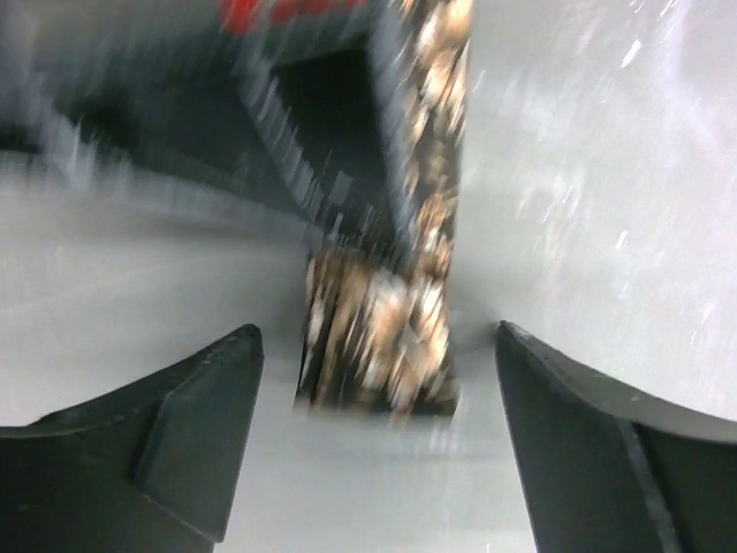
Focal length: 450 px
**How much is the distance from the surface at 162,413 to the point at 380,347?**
2.3 inches

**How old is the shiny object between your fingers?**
I can't tell its age from a photo.

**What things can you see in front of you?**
I see my two dark gripper fingers, a shiny black and bronze object, a dark framed item with a bit of red, and a pale grey surface.

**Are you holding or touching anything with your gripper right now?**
No, my fingers look open with a gap on either side of what lies between them.

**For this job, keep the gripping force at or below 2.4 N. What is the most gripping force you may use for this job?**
The gripping force may be at most 2.4 N.

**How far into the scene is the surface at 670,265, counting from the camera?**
5.7 inches

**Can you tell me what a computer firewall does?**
It filters network traffic to block unwanted connections.

